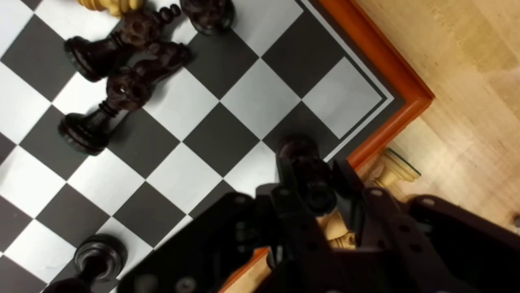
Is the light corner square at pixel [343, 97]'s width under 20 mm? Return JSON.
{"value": false}

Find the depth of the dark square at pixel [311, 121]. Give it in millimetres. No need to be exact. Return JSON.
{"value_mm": 211}

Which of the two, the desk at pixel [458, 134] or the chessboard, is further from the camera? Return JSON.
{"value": "desk"}

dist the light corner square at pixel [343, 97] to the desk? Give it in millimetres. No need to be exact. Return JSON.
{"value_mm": 108}

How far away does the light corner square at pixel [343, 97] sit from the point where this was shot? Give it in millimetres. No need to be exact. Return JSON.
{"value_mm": 207}

